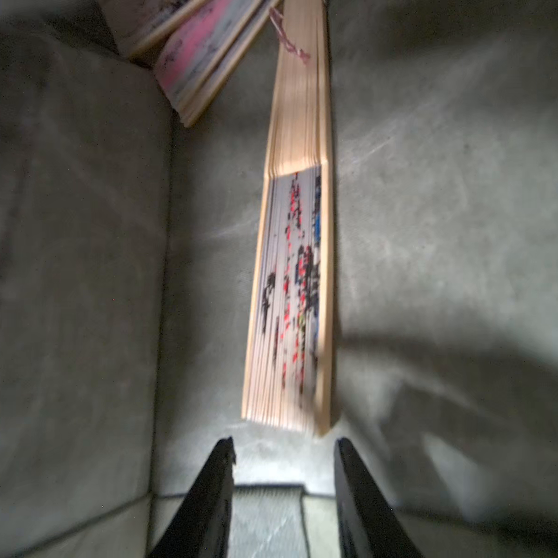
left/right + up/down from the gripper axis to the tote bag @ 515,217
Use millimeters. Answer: Right: 71 millimeters, up: 60 millimeters.
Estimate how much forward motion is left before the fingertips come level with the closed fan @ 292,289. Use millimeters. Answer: 58 millimeters.
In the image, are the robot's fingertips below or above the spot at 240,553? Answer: Above.
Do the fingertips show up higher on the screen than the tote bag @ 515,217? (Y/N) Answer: N.
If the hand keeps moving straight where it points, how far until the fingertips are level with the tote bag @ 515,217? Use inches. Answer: 1.3 inches.
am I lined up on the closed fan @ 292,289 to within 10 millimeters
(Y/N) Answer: N.
